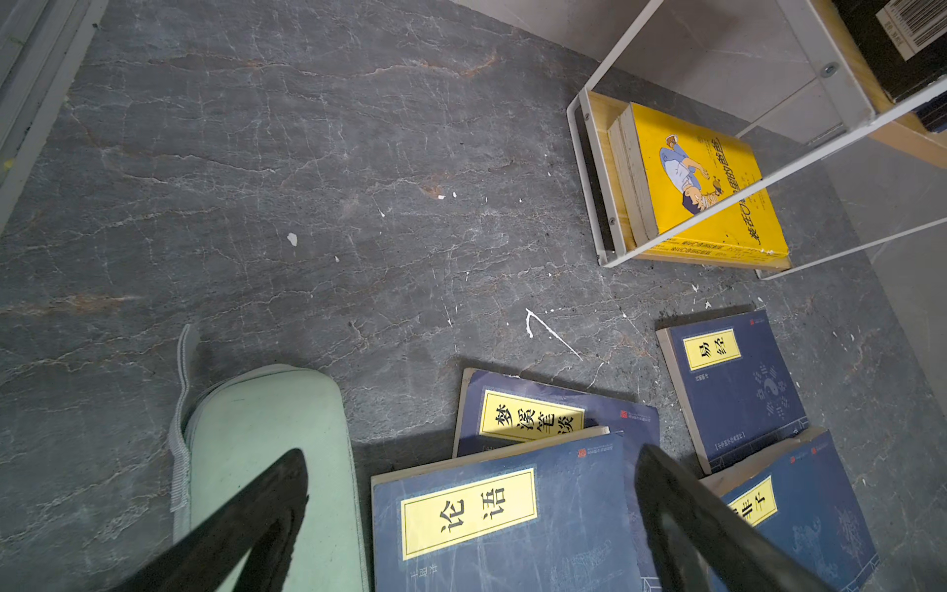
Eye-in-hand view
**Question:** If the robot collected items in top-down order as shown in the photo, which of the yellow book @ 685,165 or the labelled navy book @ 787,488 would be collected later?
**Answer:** the labelled navy book

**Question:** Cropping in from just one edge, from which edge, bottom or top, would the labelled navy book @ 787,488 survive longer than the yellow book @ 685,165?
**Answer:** top

